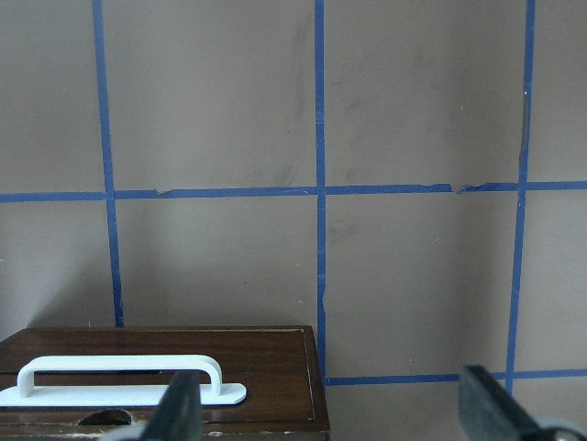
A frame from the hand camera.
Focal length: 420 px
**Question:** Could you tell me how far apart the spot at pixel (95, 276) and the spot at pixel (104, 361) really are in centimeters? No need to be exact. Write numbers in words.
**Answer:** Eighteen centimetres

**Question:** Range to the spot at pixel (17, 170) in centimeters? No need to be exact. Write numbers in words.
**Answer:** Forty-nine centimetres

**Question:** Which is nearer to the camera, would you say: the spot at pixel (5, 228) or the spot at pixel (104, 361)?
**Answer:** The spot at pixel (104, 361)

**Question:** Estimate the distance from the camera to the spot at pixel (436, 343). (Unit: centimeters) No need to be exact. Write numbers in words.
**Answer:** Fifty-three centimetres

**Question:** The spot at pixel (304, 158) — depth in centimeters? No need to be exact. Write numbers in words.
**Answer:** Forty-nine centimetres

